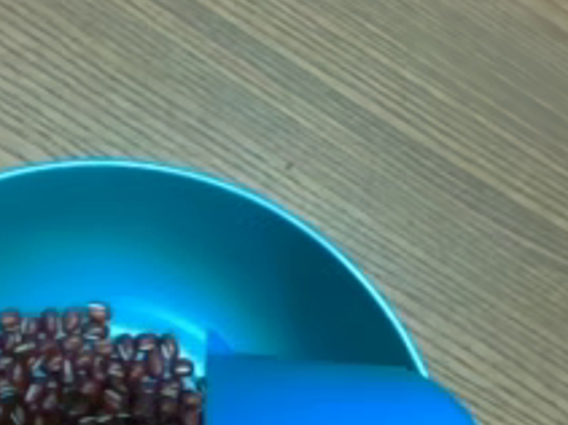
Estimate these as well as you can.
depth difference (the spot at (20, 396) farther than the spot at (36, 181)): 1.2 inches
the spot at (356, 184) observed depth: 13.4 inches
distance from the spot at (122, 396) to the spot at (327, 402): 5.3 inches
